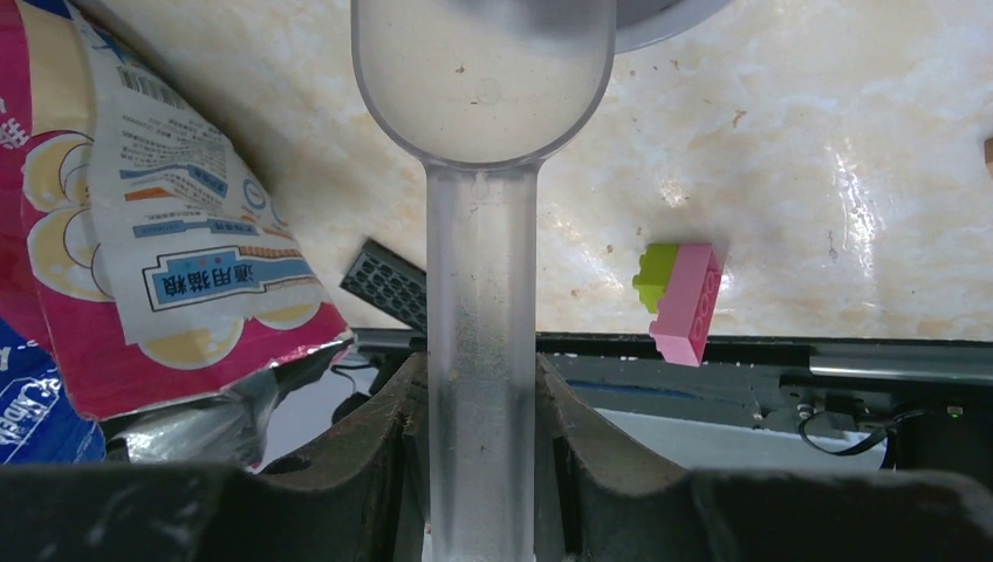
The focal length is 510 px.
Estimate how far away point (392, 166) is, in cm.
35.7
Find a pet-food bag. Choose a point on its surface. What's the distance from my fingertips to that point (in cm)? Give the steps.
Where the fingertips would meet: at (483, 354), depth: about 14.9 cm
Pet-food bag: at (184, 299), depth: about 30.5 cm
Forward = object depth - fingertip depth = 30.5 - 14.9 = 15.6 cm
Right of the fingertips: about -18.6 cm
Down from the fingertips: about -1.2 cm
Distance = sqrt(forward^2 + right^2 + down^2) = sqrt(15.6^2 + (-18.6)^2 + (-1.2)^2) = 24.3 cm
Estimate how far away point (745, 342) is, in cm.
39.6
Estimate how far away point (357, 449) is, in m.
0.077
